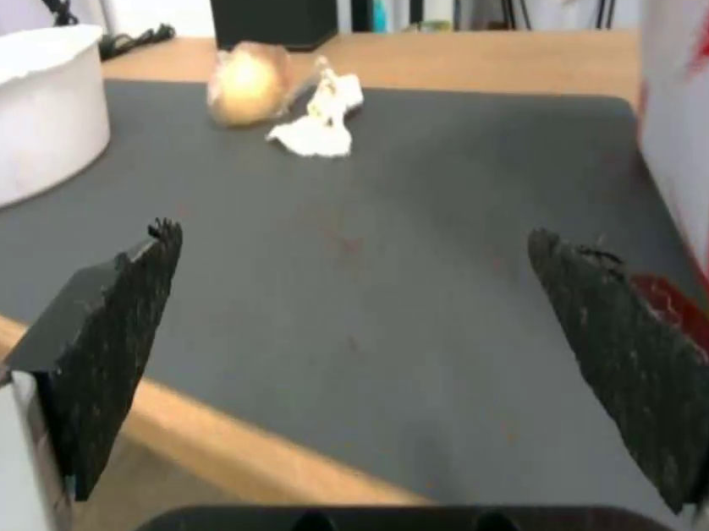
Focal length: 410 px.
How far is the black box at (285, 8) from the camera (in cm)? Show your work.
Physical size: about 22.4 cm
Endpoints: (214, 16), (336, 4)
Size in the image = sqrt((336 - 214)^2 + (16 - 4)^2) = 123 px
Distance = focal length * physical size / size in the image = 410 * 22.4 / 123 = 74.7 cm
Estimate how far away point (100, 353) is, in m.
0.081
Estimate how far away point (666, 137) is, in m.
0.202
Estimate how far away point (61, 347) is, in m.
0.072
